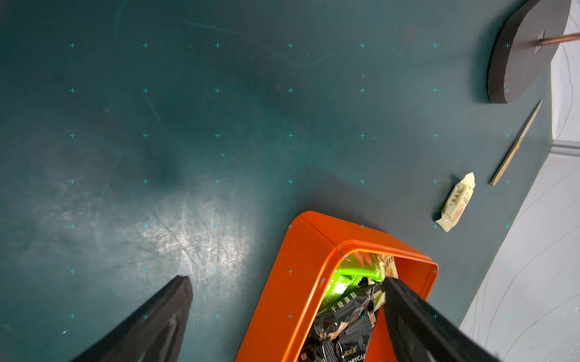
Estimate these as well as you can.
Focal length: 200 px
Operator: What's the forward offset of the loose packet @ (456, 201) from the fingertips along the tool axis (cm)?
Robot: 20.1
